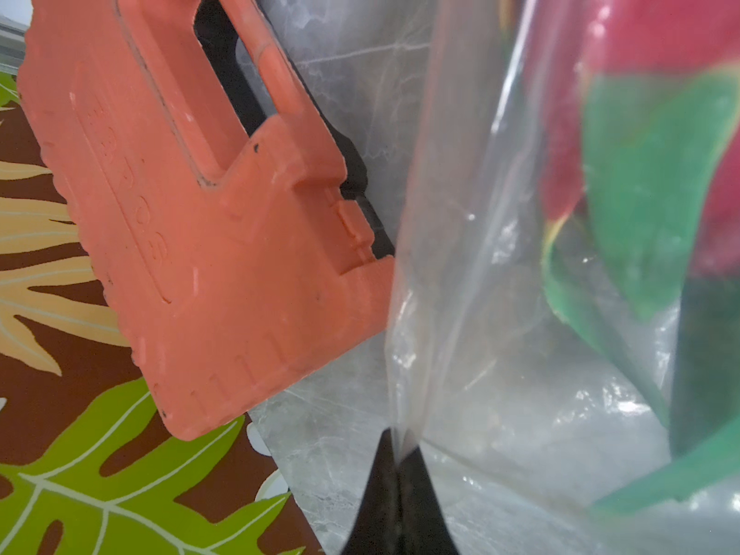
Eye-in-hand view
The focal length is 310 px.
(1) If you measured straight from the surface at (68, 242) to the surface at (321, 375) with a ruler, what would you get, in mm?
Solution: 274 millimeters.
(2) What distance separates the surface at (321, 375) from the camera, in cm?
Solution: 21.0 centimeters.
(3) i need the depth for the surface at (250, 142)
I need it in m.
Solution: 0.124 meters.
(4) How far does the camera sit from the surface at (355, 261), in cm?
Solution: 12.6 centimeters.
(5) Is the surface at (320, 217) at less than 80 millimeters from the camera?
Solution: No.
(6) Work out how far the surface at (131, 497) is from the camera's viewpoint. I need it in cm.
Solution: 23.5 centimeters.
